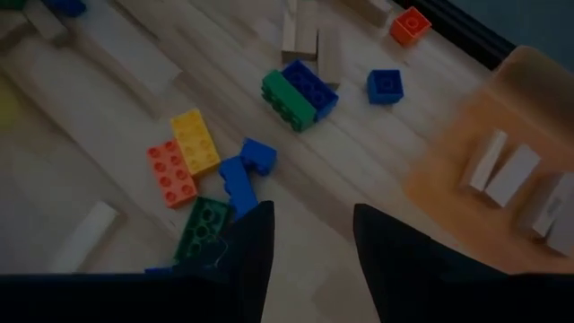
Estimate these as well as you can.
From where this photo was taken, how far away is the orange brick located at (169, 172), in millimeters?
Somewhere near 282 mm.

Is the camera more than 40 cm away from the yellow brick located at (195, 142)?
no

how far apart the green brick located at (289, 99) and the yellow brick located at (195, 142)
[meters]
That's roughly 0.104 m.

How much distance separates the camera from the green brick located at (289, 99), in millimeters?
Looks like 294 mm.

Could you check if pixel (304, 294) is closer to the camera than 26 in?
yes

